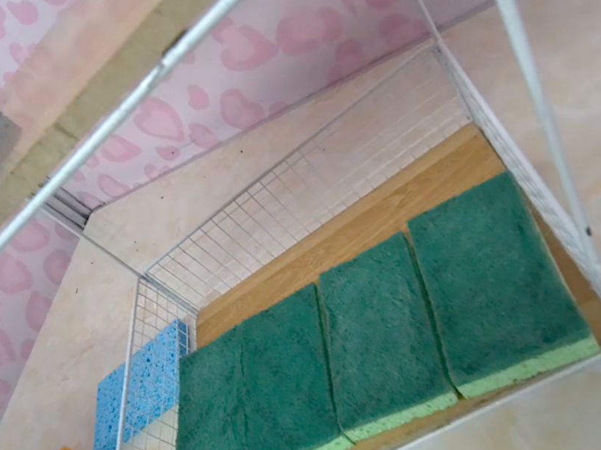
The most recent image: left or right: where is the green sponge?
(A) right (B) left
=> A
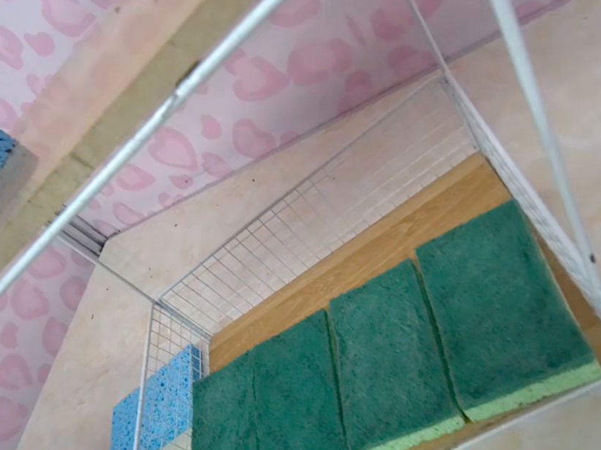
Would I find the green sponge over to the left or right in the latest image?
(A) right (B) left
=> A
